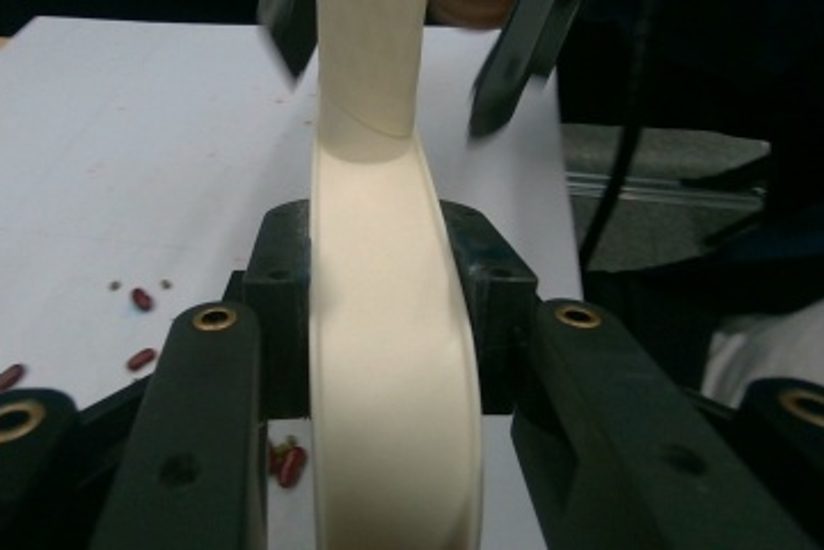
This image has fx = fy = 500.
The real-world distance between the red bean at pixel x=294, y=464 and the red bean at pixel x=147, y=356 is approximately 4 in.
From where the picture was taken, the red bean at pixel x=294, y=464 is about 8 in away.
